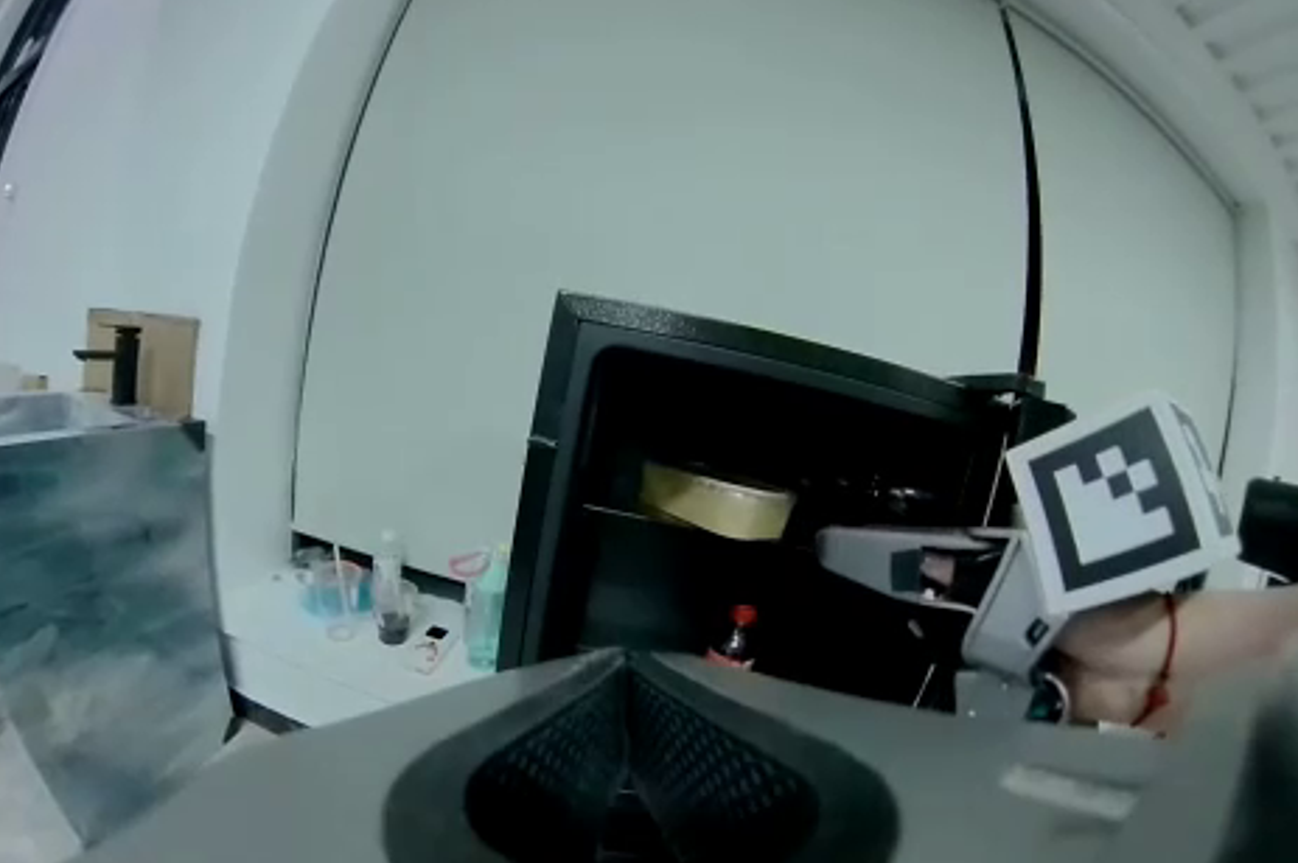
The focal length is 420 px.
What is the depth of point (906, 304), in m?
0.775
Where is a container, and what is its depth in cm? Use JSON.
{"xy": [713, 500], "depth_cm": 37.4}
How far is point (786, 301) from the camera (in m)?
0.790
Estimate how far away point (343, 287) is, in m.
0.825
